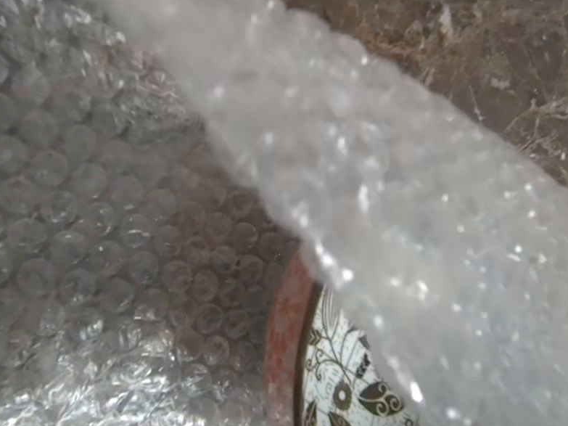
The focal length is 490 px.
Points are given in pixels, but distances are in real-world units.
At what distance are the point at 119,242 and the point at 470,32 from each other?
19.0 cm

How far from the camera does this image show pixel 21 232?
12.7cm

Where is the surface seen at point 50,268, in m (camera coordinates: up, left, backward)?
(-0.015, 0.065, -0.130)

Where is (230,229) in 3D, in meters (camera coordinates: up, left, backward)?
(-0.005, 0.019, -0.165)

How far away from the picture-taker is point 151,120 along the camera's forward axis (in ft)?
0.483

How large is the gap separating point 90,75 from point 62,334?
70mm

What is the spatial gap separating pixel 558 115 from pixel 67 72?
26.5cm

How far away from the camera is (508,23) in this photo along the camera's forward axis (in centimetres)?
25.9

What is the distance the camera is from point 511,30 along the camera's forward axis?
0.260 metres

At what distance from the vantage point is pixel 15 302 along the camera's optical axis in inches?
4.95

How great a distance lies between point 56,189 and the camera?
13.1cm

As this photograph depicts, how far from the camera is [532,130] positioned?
0.272 m

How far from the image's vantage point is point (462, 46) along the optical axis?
0.237m

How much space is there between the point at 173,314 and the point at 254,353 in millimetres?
35

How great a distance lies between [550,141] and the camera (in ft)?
0.930

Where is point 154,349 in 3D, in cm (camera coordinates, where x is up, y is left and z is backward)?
(-4.0, 4.1, -14.9)

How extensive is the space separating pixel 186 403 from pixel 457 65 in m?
0.183
